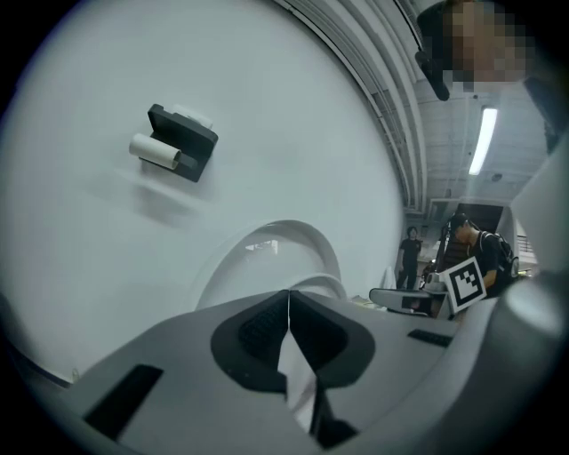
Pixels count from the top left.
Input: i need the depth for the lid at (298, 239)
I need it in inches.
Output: 10.6
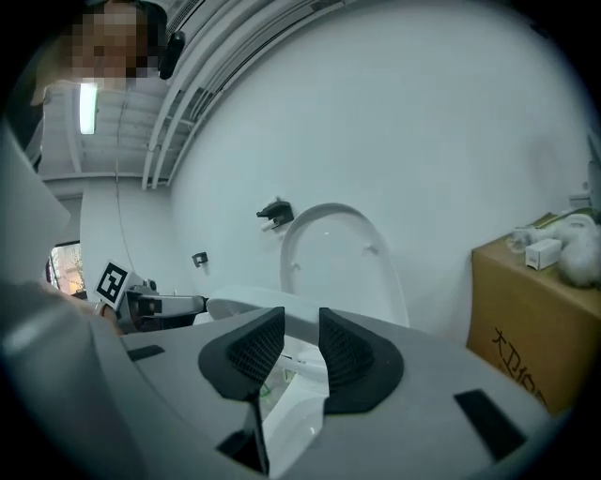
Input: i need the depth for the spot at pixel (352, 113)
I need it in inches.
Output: 20.1
